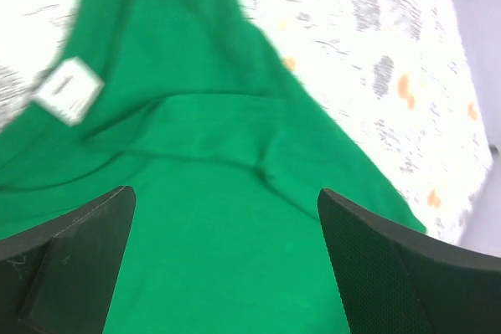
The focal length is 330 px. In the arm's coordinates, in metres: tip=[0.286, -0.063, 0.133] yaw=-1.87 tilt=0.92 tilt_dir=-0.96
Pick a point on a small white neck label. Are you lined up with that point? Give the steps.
Small white neck label: at (68, 93)
Spot straight below the gripper: (125, 154)
Offset right in the picture ≈ -0.035 m
Offset up in the picture ≈ 0.043 m
Picture right, in the arm's axes = (cos(yaw), sin(yaw)) = (cos(-1.87), sin(-1.87)) = (-0.295, -0.956)
Picture up, in the arm's axes = (-sin(yaw), cos(yaw)) = (0.956, -0.295)
Move = offset right × picture right + offset up × picture up = -0.035 × (-0.295, -0.956) + 0.043 × (0.956, -0.295) = (0.051, 0.021) m
Goal = tip + move = (0.286, -0.063) + (0.051, 0.021) = (0.337, -0.042) m
Distance to move = √(0.051² + 0.021²) = 0.055 m
Lined up (within 0.02 m)? 0.055 ≥ 0.02, so no
